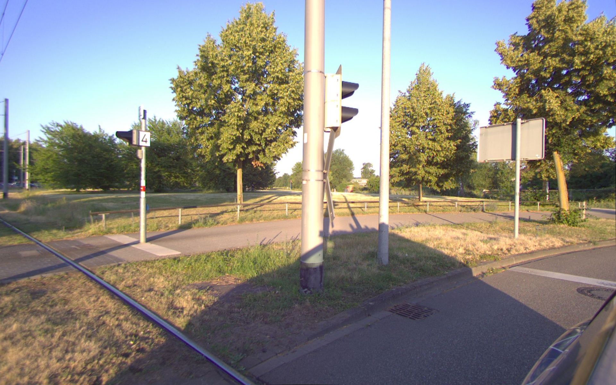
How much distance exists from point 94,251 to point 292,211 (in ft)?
32.2

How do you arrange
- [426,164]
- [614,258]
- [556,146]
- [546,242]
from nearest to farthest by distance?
[614,258] → [546,242] → [556,146] → [426,164]

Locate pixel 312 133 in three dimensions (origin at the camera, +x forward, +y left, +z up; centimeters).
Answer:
(447, -13, 74)

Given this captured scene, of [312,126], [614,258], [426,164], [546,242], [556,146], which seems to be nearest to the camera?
[312,126]

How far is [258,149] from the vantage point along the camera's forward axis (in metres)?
15.9

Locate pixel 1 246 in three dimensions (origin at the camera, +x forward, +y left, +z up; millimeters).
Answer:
(7903, 7503, -1369)

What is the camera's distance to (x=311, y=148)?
4.47 meters

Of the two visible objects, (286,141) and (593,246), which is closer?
(593,246)

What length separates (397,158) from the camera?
20.5 meters

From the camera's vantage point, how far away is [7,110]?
28.9 metres

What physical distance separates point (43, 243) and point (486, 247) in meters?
11.3

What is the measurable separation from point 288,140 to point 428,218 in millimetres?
7408

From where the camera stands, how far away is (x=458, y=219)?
14550mm

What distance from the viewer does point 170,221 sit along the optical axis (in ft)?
39.8

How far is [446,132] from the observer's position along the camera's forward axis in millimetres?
18696

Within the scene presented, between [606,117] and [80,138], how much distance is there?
4707cm

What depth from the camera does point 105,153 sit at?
40720mm

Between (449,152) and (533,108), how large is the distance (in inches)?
282

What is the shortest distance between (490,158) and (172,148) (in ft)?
128

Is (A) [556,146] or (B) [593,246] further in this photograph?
(A) [556,146]

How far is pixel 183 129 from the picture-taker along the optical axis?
16.0 metres

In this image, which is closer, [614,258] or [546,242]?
[614,258]

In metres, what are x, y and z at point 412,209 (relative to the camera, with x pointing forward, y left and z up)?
(19.24, -6.54, -1.18)
